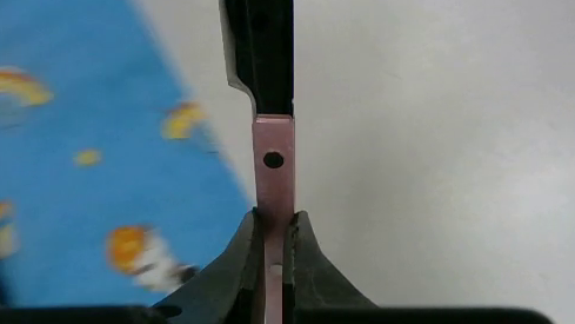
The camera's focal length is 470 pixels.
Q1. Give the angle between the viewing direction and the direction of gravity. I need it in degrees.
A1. 20°.

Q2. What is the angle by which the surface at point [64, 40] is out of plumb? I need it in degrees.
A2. 89°.

